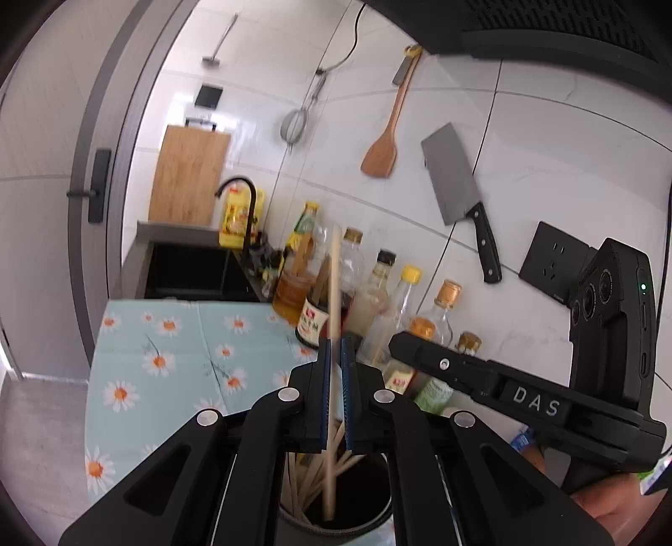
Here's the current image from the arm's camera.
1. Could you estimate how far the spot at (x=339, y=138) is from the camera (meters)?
About 0.67 meters.
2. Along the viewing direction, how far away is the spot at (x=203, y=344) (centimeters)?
About 43 centimeters.
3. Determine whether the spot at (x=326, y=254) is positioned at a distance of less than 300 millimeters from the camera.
No.
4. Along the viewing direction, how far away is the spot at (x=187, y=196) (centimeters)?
About 81 centimeters.
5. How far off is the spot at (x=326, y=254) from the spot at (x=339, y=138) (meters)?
About 0.40 meters.
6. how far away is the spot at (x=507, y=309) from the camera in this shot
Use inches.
About 13 inches.
